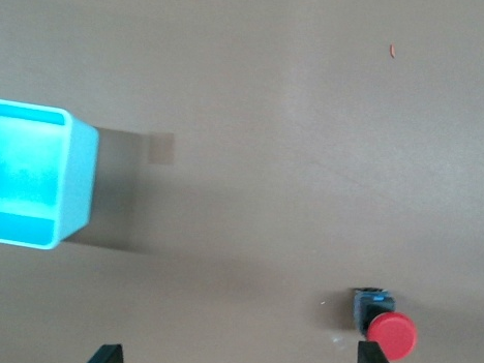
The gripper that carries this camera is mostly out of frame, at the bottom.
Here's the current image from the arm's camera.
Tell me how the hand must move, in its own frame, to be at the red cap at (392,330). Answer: right 4.2 in, down 1.9 in, forward 5.5 in
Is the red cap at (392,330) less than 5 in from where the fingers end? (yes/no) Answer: no
